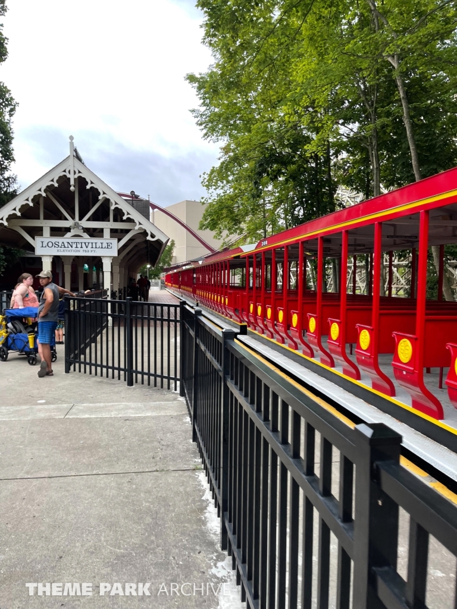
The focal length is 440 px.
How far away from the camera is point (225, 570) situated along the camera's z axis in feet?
8.71

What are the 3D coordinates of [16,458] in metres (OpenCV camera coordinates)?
(-2.01, 1.47, 4.15)

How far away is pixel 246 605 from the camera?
2332 millimetres

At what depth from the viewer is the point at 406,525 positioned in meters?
3.11

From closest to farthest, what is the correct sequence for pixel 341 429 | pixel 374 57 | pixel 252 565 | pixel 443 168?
pixel 341 429 < pixel 252 565 < pixel 374 57 < pixel 443 168

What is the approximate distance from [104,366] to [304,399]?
20.9ft

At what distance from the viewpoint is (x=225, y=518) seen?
2803 millimetres

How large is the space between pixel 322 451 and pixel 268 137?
66.1 feet

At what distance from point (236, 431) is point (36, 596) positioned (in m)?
1.43

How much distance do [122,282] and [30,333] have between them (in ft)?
56.4

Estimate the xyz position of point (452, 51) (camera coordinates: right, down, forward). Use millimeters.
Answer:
(5945, -6719, 11570)

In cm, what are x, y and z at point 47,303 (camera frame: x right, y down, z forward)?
(-297, -1, 716)

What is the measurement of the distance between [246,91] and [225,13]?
7796 mm

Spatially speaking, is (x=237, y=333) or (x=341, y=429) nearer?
(x=341, y=429)

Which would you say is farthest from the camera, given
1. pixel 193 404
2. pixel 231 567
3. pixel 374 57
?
pixel 374 57

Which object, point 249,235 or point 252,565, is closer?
point 252,565

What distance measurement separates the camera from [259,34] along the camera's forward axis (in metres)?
11.5

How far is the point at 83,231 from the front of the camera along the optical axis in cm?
1656

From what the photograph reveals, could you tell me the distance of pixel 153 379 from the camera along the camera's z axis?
7.70 m

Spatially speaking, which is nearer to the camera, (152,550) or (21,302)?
(152,550)

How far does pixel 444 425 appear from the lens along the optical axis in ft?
12.8

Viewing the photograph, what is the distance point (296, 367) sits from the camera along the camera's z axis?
7.42 m

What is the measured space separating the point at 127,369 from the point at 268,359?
2826mm
